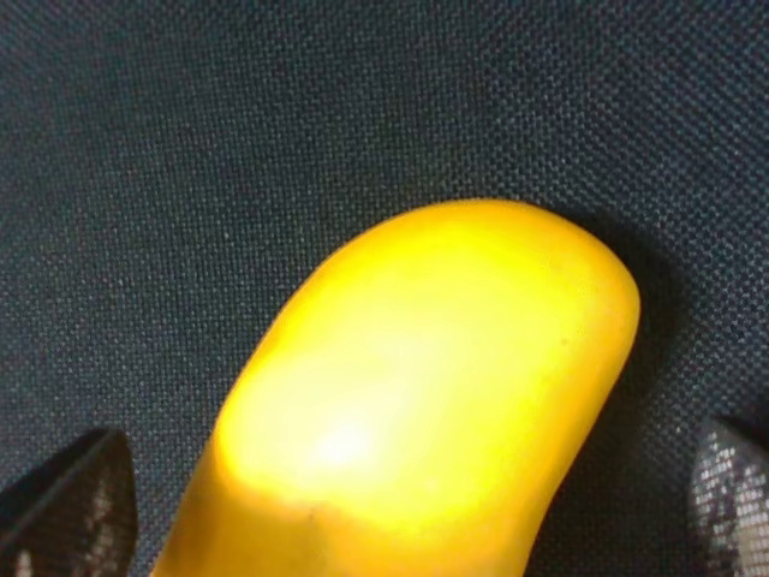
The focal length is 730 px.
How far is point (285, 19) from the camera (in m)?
0.161
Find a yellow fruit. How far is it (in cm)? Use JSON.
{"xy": [419, 397], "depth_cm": 10.8}
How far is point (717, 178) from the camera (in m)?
0.148
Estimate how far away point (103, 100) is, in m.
0.169
